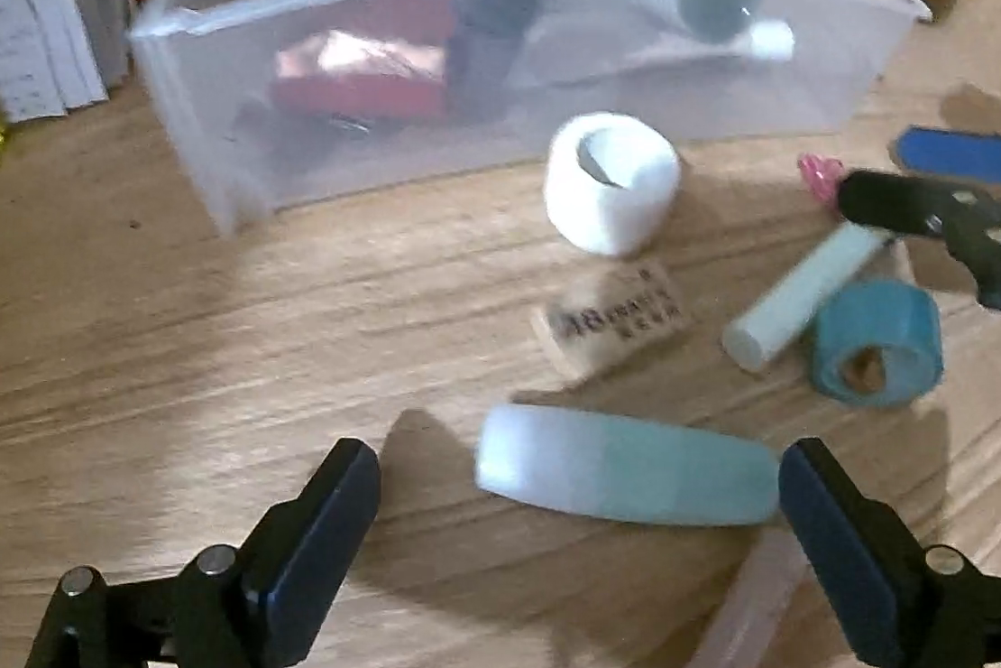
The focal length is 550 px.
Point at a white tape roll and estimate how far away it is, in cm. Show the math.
Position in the image: (628, 174)
Opposite edges: (599, 253), (623, 116)
Size in the image = √((623 − 599)² + (253 − 116)²) = 139 px
True size ≈ 4.3 cm
Depth = focal length × true size / size in the image = 550 × 4.3 / 139 = 17.0 cm
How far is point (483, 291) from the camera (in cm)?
15.2
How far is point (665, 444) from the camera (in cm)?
12.1
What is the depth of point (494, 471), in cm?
11.3
